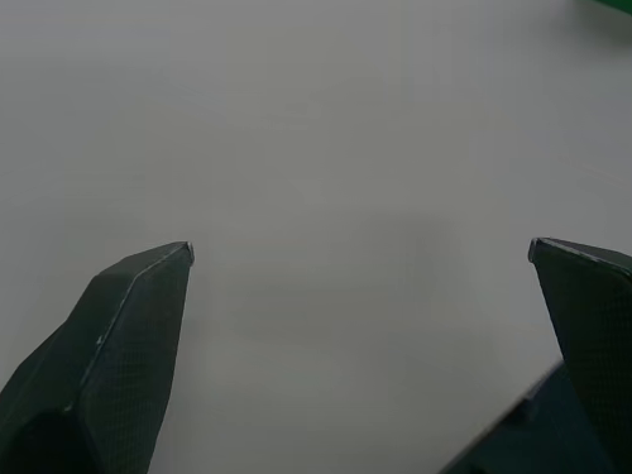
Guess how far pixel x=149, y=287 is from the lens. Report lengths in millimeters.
76 mm.
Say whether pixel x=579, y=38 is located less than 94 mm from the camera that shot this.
No.
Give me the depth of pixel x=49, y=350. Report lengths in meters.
0.061 m.
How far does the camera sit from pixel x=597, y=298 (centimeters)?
7.7 cm.
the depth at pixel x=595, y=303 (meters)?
0.078 m.
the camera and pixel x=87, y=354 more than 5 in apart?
No.
